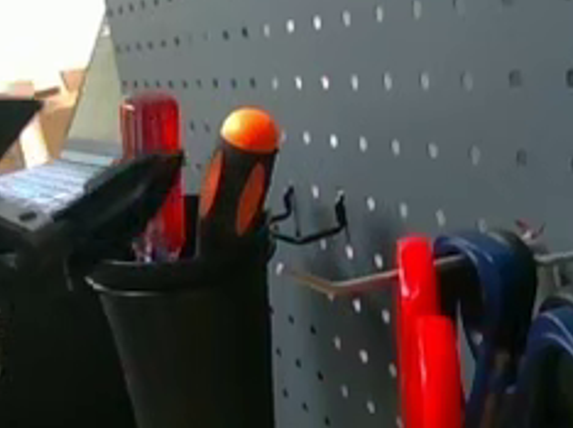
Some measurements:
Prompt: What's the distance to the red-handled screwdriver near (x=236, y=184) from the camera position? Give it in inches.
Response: The red-handled screwdriver near (x=236, y=184) sits about 14.5 in away.

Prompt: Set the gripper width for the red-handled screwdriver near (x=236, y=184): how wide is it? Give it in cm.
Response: Best guess: 2.5 cm.

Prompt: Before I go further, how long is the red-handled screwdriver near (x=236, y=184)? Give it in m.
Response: Around 0.056 m, longest side.

